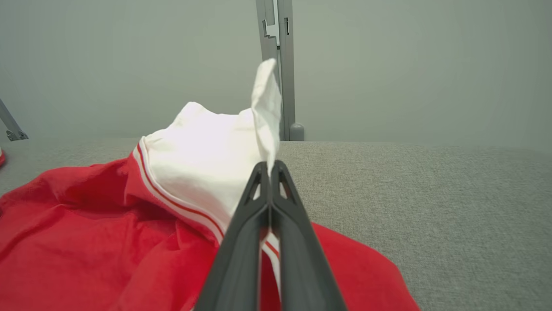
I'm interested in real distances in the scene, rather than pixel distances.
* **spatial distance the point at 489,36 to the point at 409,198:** 42 centimetres
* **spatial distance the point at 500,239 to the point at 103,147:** 48 centimetres
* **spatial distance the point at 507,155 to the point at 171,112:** 67 centimetres
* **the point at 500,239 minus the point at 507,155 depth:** -10 centimetres
